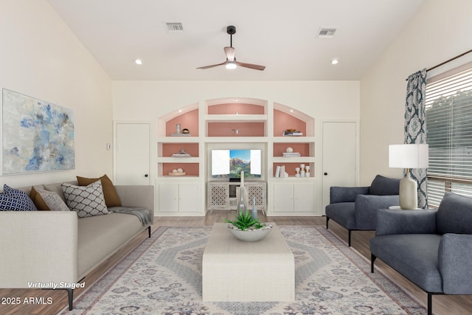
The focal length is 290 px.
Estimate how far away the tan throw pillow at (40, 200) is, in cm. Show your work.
Edge pixels: (32, 186), (44, 210)
Physical size ≈ 25.9 cm
Size in the image = √((44 - 32)² + (210 - 186)²) = 27 px
Depth = focal length × physical size / size in the image = 290 × 25.9 / 27 = 278.2 cm
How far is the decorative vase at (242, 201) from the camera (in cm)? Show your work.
Edge pixels: (242, 187), (241, 214)
Physical size ≈ 27.9 cm
Size in the image = √((242 - 241)² + (214 - 187)²) = 27 px
Depth = focal length × physical size / size in the image = 290 × 27.9 / 27 = 299.7 cm
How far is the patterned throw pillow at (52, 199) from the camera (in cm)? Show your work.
Edge pixels: (35, 189), (69, 210)
Physical size ≈ 39.3 cm
Size in the image = √((69 - 35)² + (210 - 189)²) = 40 px
Depth = focal length × physical size / size in the image = 290 × 39.3 / 40 = 284.9 cm
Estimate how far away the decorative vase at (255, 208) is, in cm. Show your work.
Edge pixels: (254, 196), (254, 219)
Physical size ≈ 22.6 cm
Size in the image = 219 - 196 = 23 px
Depth = focal length × physical size / size in the image = 290 × 22.6 / 23 = 285.0 cm
